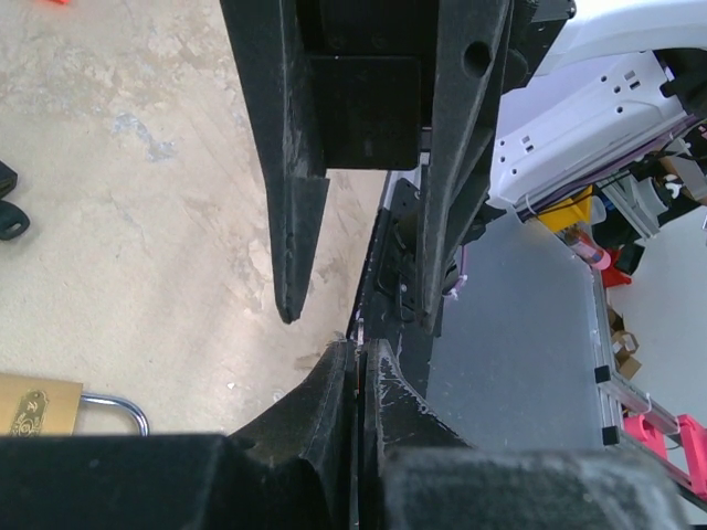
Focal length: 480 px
Euclidean distance the surface at (143, 129) to the surface at (236, 208):
110 mm
the surface at (631, 292) range from camera:
2795 mm
the surface at (645, 198) depth value:
1333 mm
est. distance the surface at (645, 198) to the surface at (296, 190):
1482 mm
